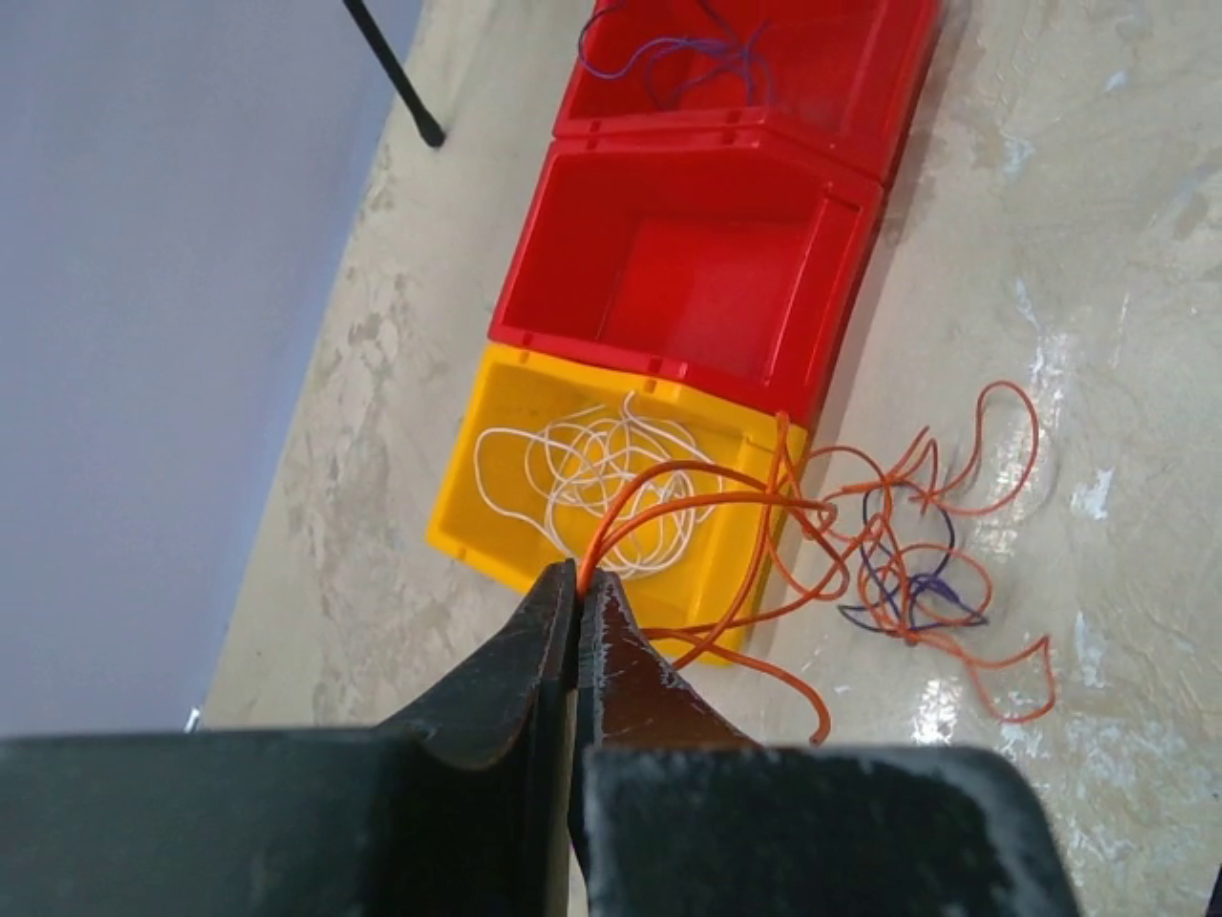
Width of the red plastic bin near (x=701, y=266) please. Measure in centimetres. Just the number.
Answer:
11.6
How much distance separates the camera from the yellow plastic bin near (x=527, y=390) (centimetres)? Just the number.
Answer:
43.0
